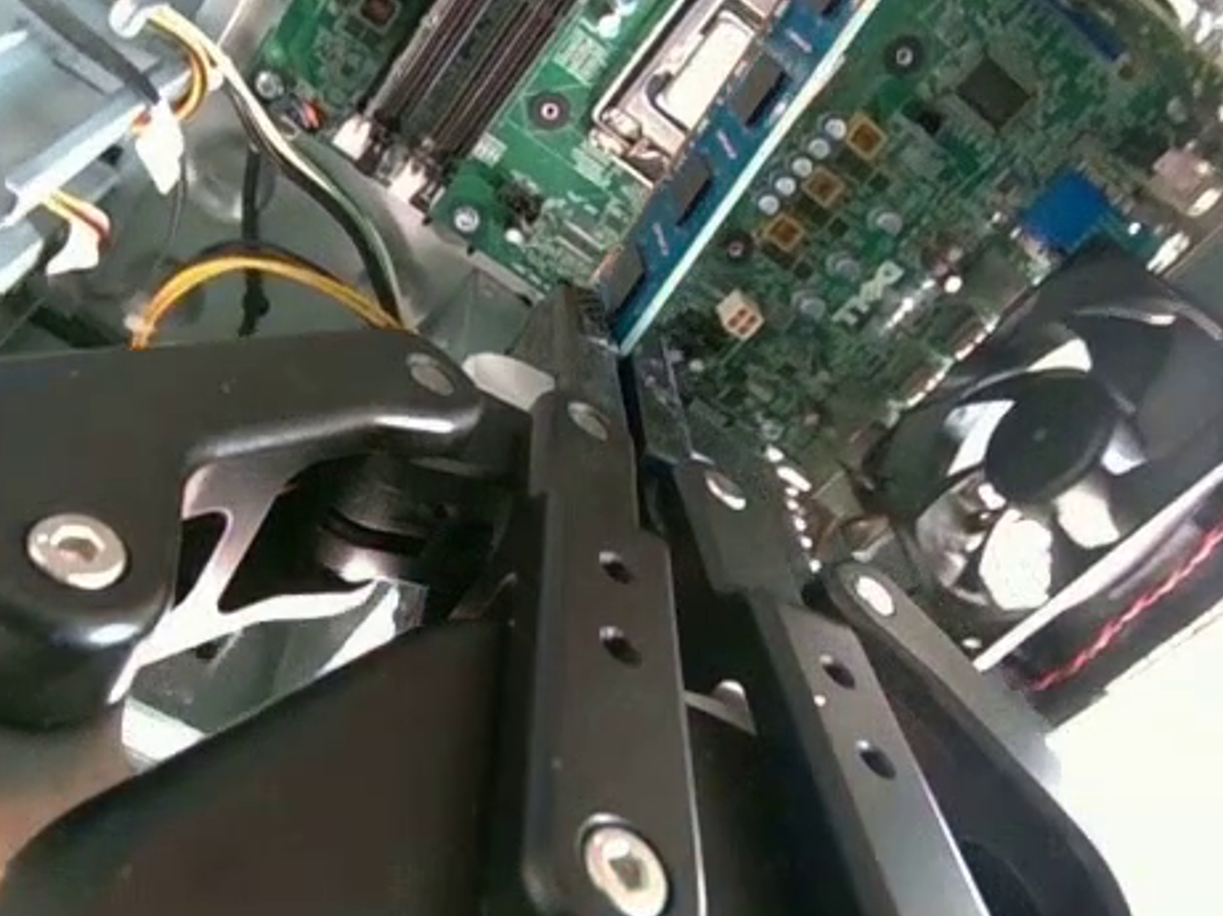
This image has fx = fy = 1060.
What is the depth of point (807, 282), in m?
0.347
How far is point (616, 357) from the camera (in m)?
0.155
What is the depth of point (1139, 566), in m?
0.224
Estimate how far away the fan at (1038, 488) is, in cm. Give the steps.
True size ≈ 9.2 cm
Edge pixels: (933, 590), (1213, 322)
Size in pixels = sqrt((1213 - 933)^2 + (590 - 322)^2) = 388 px
Depth = focal length * true size / size in pixels = 1060 * 9.2 / 388 = 25.1 cm
